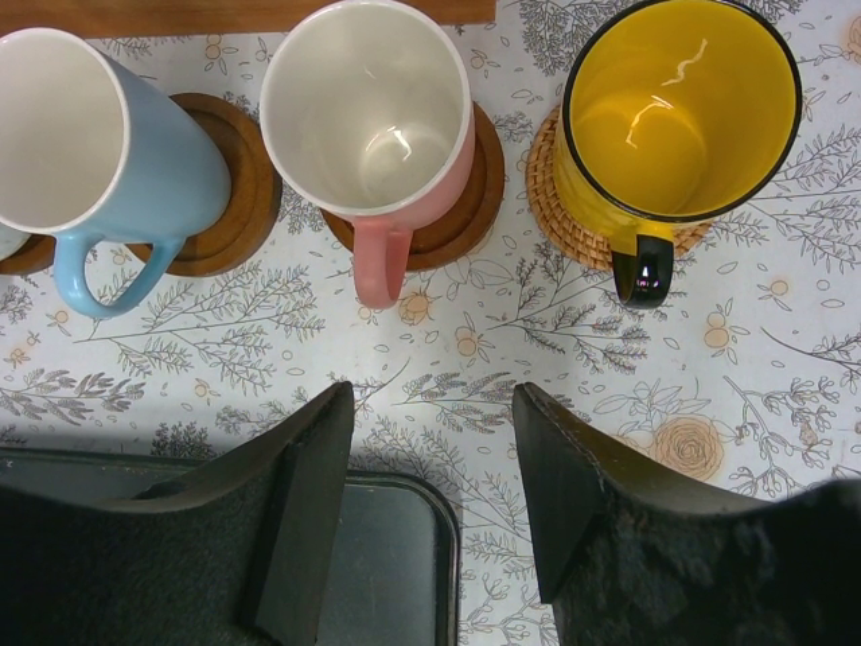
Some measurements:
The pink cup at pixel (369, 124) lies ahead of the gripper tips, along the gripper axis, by 18.4 cm.
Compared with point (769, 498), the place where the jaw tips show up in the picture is higher.
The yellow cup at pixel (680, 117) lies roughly 22.1 cm from the fingertips.
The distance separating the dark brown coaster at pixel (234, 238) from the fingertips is 21.4 cm.
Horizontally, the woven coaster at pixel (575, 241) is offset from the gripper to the right.
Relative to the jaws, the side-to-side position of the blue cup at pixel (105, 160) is 17.6 cm left.
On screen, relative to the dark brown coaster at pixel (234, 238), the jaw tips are lower.
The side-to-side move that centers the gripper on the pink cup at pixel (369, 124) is 3.5 cm left.
